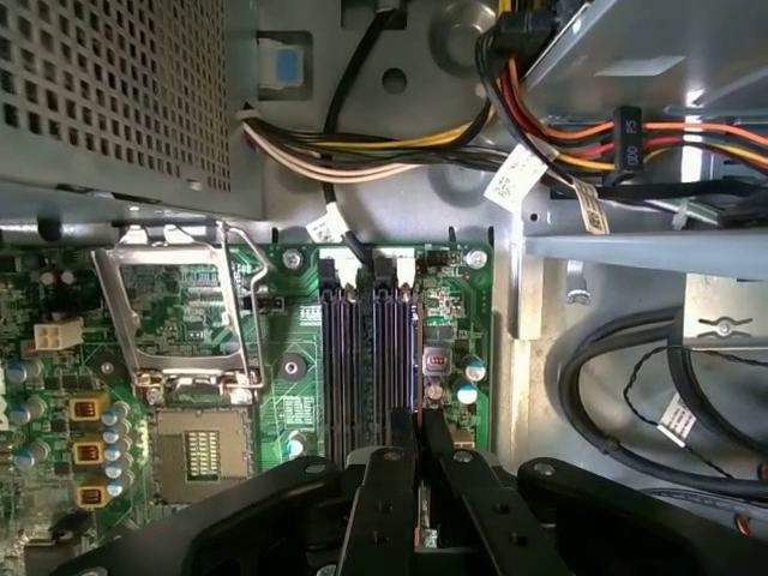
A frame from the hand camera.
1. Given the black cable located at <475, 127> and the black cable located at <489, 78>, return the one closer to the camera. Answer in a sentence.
The closer one is the black cable located at <489, 78>.
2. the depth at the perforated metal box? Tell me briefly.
Looks like 3.8 inches.
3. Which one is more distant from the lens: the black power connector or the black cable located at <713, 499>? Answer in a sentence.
The black cable is further away.
